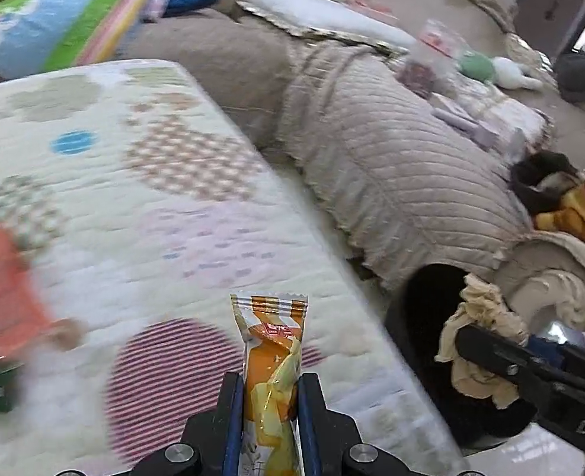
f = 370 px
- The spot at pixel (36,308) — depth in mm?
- Approx. 162 millimetres
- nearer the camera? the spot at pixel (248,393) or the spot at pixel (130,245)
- The spot at pixel (248,393)
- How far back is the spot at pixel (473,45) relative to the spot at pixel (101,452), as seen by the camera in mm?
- Approx. 1133 millimetres
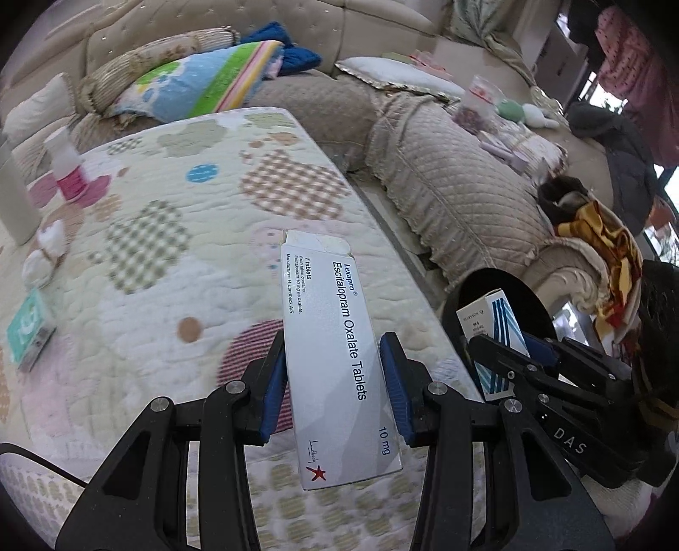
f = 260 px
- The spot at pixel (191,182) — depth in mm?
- Approx. 266 millimetres
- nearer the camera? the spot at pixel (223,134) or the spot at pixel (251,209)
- The spot at pixel (251,209)
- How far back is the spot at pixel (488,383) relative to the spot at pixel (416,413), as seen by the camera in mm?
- Approx. 70 millimetres
